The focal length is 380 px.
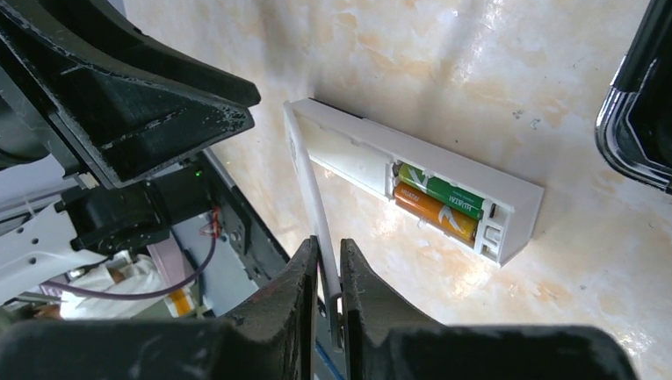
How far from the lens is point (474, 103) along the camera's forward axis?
0.506 feet

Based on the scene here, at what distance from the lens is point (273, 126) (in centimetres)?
30.5

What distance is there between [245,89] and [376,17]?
0.334ft

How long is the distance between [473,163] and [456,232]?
3.1cm

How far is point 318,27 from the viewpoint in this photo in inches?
8.42

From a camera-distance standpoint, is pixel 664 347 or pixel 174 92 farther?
pixel 174 92

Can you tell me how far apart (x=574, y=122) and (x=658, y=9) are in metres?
0.06

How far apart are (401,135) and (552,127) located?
7.0 centimetres

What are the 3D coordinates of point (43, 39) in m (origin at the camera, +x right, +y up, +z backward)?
(-0.128, 0.066, -0.166)

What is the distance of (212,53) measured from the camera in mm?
346

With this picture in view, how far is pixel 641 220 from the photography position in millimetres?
121

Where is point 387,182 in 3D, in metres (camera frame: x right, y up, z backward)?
(0.025, 0.004, -0.180)

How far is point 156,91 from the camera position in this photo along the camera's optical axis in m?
0.20

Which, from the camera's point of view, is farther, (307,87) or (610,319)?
(307,87)

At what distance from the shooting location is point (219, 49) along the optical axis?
0.33 metres

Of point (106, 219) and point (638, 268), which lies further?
point (106, 219)

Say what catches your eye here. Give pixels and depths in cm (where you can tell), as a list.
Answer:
- thin white battery cover (309,186)
- remote control (346,147): 19.5 cm
- batteries (441,213): 15.8 cm
- marbled tabletop (460,41): 14.9 cm

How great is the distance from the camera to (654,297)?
126 mm
